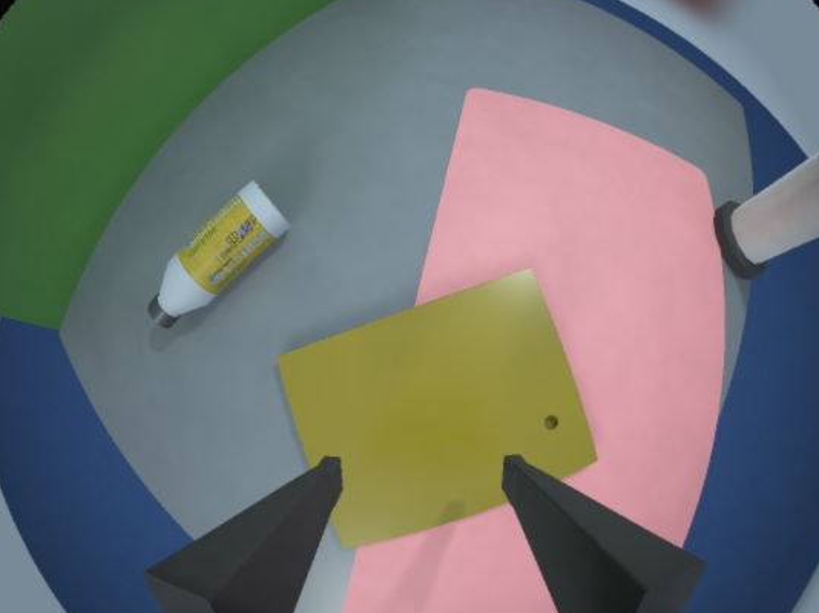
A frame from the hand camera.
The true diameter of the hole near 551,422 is 11 millimeters.
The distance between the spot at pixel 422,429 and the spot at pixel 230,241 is 193 millimeters.
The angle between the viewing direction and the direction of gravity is 14°.
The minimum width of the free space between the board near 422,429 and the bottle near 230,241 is 76 millimeters.
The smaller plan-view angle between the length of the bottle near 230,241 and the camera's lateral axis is 40°.
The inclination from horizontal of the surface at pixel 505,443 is 0°.
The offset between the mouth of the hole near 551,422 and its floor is 6 millimeters.
